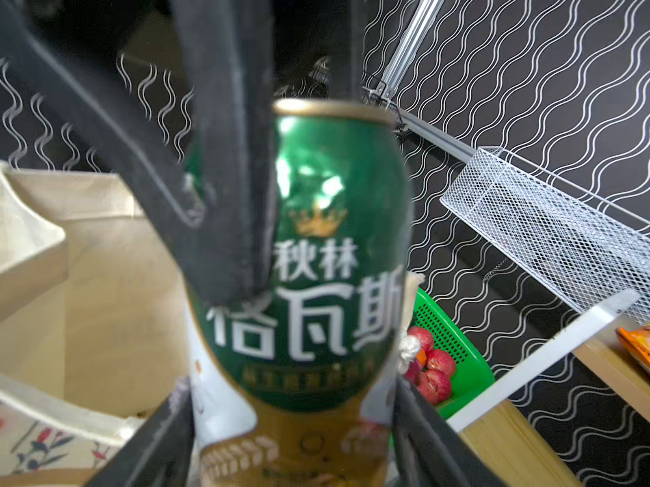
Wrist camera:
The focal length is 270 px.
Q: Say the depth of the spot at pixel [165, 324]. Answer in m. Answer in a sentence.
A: Relative to the camera, the spot at pixel [165, 324] sits at a depth of 0.299 m.
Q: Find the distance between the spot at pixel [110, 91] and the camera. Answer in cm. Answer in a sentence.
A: The spot at pixel [110, 91] appears at a camera distance of 5.7 cm.
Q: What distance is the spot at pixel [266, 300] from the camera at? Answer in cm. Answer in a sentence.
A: The camera sees the spot at pixel [266, 300] at a depth of 6.0 cm.
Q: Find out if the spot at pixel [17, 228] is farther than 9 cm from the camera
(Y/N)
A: Y
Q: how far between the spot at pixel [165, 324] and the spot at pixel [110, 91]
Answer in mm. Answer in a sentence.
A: The spot at pixel [165, 324] and the spot at pixel [110, 91] sit about 304 mm from each other.
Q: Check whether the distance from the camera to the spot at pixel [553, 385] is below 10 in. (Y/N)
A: N
